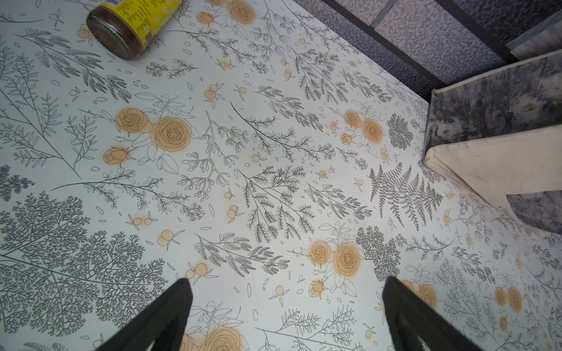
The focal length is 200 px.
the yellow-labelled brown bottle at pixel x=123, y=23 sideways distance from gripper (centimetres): left by 15
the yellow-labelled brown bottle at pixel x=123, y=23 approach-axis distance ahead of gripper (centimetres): 17
